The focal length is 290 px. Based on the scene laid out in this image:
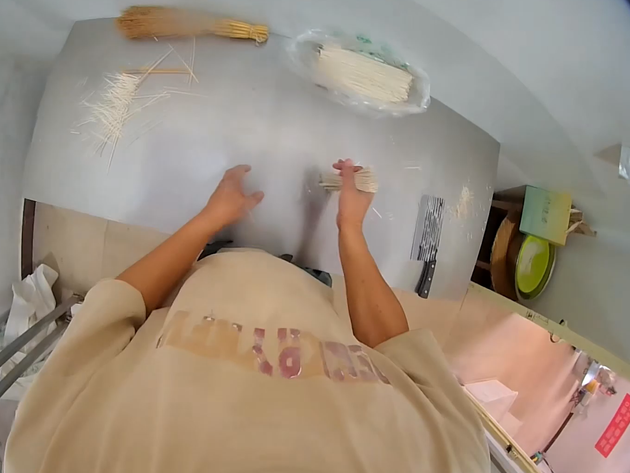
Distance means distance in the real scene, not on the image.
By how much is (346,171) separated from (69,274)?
1553mm

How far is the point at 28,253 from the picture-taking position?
3.278 feet

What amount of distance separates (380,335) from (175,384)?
349 mm

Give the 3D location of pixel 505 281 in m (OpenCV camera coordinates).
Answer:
(1.083, 0.228, 1.329)

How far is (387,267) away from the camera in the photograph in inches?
57.48

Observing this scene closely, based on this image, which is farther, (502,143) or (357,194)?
(502,143)

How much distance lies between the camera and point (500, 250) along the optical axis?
125.7cm

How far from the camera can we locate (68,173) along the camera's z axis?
531 millimetres

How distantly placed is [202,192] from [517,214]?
1.531 m

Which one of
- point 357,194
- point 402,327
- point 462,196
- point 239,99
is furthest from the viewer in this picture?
point 462,196

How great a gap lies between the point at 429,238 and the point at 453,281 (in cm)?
20.5

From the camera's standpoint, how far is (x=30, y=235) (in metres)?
1.009

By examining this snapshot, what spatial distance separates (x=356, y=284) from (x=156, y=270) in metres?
0.330

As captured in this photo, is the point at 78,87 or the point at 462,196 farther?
the point at 462,196

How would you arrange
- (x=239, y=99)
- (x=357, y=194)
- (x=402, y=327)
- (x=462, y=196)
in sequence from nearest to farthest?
(x=402, y=327) → (x=357, y=194) → (x=239, y=99) → (x=462, y=196)

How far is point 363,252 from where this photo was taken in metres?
0.524

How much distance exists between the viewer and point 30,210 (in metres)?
0.980

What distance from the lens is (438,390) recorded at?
0.942 feet

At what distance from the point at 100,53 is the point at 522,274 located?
206.7 cm

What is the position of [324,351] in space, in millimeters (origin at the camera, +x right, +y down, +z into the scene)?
(13, 122, 289)

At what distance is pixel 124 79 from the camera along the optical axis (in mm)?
527

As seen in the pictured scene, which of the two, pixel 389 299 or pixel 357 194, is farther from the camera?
pixel 357 194

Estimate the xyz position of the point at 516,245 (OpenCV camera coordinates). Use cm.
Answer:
(112.0, 3.1, 128.0)
